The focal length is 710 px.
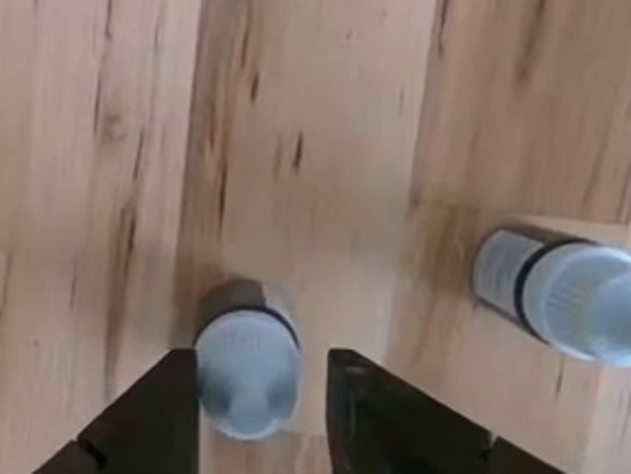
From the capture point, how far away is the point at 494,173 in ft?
0.474

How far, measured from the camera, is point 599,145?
147 millimetres

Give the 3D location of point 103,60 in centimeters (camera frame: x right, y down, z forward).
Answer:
(-4.1, -3.4, 13.1)

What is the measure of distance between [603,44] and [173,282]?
0.093m

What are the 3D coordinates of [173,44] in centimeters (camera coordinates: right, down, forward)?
(-2.7, -3.7, 13.3)

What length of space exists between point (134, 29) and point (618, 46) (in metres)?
0.092

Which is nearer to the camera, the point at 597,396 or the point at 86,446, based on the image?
the point at 86,446

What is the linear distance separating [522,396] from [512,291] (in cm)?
3.4

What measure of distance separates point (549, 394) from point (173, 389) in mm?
92

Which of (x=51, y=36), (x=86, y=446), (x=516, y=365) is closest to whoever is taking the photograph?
(x=86, y=446)

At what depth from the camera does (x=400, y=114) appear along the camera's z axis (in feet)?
0.461

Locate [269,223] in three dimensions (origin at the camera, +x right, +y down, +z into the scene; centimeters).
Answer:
(-1.0, -0.3, 13.9)

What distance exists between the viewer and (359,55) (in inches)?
5.44

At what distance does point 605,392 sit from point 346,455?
0.080 metres

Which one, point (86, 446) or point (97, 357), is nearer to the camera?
point (86, 446)

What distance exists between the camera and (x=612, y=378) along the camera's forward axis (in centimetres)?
15.3

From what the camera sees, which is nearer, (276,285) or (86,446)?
(86,446)

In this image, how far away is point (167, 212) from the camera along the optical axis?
136 mm

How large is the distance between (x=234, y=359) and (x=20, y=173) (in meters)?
0.061

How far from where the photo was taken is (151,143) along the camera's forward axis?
0.440 ft

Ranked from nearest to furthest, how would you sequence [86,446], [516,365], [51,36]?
[86,446], [51,36], [516,365]

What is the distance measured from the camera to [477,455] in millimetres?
73

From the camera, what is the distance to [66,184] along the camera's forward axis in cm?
13.3
